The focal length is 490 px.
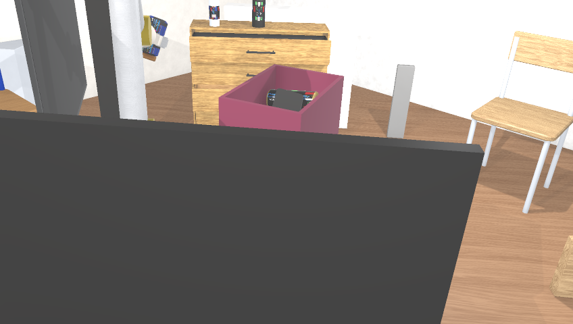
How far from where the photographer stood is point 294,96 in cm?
123.2

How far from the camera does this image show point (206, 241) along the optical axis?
57.0 centimetres

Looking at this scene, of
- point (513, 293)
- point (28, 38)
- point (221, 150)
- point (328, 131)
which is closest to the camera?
point (221, 150)

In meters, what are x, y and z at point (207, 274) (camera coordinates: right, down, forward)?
(-0.095, 0.135, 0.593)

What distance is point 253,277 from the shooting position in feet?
1.935

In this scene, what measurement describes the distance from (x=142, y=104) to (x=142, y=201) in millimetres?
523

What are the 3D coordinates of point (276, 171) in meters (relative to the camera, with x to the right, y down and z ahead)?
(-0.010, 0.010, 0.520)

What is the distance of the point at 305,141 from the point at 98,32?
2.209 meters

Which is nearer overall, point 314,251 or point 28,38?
point 314,251

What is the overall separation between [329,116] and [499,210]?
1.823 metres

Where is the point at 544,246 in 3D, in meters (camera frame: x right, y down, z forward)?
(1.264, 0.412, 2.414)

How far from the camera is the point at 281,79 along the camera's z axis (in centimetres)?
135.0

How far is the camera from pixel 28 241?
592 millimetres

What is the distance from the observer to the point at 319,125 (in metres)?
1.177

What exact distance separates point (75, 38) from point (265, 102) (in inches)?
20.25

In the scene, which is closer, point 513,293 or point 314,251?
point 314,251

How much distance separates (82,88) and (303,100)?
0.593m

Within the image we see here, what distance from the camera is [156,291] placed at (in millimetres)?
613

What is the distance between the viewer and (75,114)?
1.175 metres

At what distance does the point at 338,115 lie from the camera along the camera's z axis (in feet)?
4.320

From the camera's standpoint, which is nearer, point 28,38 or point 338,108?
point 28,38

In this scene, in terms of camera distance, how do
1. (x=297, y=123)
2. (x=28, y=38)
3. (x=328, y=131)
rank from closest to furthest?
(x=28, y=38) → (x=297, y=123) → (x=328, y=131)

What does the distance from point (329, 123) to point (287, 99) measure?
12.6cm
